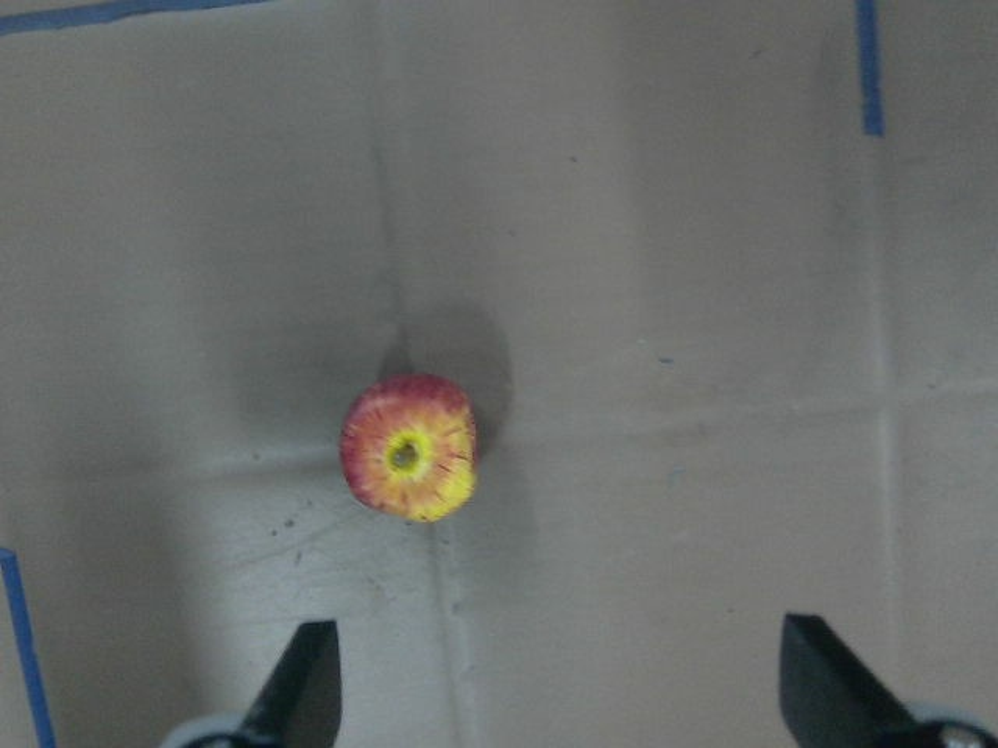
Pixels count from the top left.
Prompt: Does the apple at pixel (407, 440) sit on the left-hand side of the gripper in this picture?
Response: Yes.

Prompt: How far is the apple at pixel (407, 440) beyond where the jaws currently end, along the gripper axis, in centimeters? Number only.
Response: 16.3

